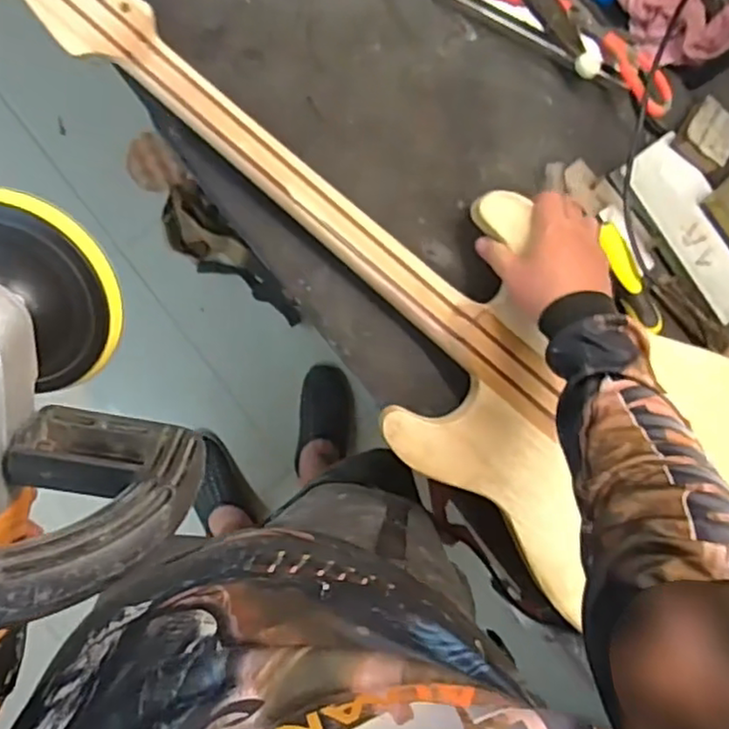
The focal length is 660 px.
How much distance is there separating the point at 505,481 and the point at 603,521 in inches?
8.16

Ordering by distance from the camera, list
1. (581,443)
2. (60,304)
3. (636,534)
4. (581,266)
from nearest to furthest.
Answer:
(60,304) < (636,534) < (581,443) < (581,266)

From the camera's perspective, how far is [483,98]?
69.0cm

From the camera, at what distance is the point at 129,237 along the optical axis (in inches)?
54.54

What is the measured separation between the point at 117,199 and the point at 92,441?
120.7 centimetres

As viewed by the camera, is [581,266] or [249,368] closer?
[581,266]

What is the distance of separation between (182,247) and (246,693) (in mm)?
1215

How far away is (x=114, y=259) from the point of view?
4.578ft

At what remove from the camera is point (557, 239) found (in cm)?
60.7

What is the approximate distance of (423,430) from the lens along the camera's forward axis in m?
0.643

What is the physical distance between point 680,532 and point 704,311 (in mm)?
375

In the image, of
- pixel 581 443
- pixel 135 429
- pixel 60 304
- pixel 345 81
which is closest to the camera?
pixel 135 429

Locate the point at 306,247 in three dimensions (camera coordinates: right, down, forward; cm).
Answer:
(-5.9, -12.1, 67.1)

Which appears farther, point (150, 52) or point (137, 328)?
point (137, 328)

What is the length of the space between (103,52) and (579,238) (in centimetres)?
47.9

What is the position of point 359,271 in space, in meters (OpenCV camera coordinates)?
(-0.005, -0.094, 0.658)

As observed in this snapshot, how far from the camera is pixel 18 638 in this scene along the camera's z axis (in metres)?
0.388

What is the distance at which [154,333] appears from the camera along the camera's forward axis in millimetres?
1441

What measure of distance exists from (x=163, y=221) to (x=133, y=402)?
1.319 ft

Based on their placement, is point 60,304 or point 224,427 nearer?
point 60,304

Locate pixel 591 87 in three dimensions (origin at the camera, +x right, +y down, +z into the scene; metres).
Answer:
(0.243, -0.297, 0.697)

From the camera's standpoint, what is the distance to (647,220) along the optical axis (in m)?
0.689

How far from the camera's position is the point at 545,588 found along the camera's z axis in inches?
26.67
